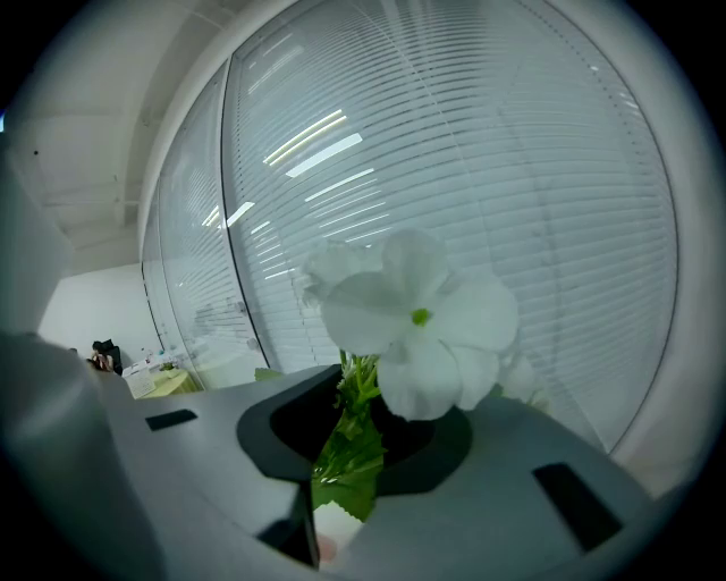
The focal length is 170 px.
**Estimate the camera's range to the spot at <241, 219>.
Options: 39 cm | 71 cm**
39 cm

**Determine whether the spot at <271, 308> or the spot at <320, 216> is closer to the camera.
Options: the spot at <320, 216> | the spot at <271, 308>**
the spot at <320, 216>

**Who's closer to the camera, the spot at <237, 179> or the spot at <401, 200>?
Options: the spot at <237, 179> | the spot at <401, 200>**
the spot at <401, 200>

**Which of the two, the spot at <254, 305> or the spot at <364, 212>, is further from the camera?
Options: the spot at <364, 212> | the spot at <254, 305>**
the spot at <254, 305>

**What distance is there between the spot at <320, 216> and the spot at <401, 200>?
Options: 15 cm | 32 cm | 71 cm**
15 cm

